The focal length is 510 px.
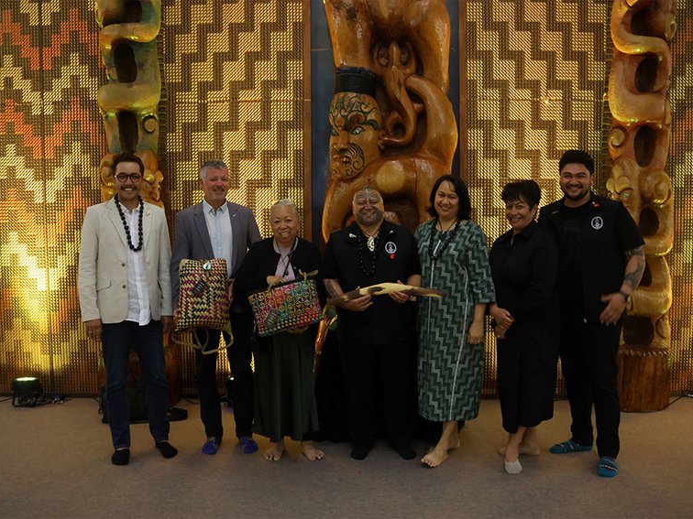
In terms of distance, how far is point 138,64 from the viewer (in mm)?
4326

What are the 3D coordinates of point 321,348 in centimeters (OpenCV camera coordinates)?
(-18, 64, 369)

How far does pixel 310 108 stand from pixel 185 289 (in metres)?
2.25

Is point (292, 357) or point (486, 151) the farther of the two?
point (486, 151)

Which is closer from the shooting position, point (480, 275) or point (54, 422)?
point (480, 275)

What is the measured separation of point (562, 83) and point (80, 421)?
5.01 m

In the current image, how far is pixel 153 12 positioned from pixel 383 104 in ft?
6.77

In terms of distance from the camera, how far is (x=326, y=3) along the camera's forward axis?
4.31m

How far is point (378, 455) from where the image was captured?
3.31 meters

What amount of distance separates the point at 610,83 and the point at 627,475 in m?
3.08

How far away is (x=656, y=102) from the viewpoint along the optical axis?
4.15 metres

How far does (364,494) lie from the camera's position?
9.24 ft

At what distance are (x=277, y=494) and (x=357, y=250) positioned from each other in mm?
1484

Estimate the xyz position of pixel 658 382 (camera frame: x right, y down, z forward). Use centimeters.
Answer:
(256, 101, 417)

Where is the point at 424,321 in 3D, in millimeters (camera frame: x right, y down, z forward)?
(493, 392, 3205)

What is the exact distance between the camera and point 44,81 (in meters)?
4.75

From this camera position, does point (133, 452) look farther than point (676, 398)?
No

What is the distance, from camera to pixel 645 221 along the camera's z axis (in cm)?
455

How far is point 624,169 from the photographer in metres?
4.21

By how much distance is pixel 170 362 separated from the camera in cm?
449

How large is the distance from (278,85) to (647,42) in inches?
122
